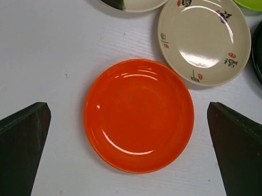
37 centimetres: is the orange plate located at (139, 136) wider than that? No.
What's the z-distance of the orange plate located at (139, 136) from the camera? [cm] 36.1 centimetres.
